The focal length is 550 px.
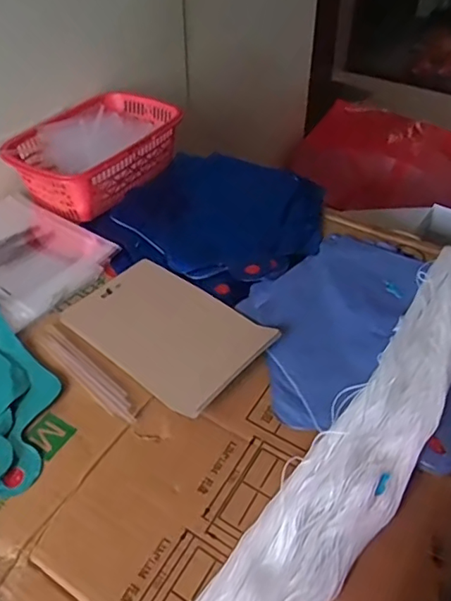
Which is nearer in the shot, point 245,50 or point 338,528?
point 338,528

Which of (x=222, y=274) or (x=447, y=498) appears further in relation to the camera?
(x=222, y=274)

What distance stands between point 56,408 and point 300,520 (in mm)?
217

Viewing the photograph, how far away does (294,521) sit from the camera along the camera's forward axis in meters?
0.378

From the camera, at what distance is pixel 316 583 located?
0.355 metres

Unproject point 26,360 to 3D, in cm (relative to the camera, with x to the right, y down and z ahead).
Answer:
(-18.2, 5.5, 49.2)

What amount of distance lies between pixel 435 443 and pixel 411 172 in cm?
126.3

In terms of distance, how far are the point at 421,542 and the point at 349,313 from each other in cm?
21.0

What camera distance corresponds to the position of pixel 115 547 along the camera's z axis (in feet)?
1.245

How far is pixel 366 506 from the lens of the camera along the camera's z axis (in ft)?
1.295

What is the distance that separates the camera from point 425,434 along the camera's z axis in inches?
16.93

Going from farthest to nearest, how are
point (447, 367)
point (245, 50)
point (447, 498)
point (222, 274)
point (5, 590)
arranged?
point (245, 50)
point (222, 274)
point (447, 367)
point (447, 498)
point (5, 590)

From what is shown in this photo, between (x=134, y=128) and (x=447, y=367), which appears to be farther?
(x=134, y=128)

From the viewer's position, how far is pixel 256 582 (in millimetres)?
355

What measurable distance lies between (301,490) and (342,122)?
1308 mm

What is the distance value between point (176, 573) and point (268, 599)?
64 mm

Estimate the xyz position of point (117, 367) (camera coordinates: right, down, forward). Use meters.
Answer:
(-0.097, 0.060, 0.488)

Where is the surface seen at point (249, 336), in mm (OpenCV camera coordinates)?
(22, 33, 508)

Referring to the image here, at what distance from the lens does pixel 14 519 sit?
390mm

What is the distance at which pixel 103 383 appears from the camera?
0.476 meters

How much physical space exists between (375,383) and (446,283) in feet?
0.497

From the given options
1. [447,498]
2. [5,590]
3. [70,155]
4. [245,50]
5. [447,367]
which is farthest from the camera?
[245,50]

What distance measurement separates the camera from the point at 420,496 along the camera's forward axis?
0.410m
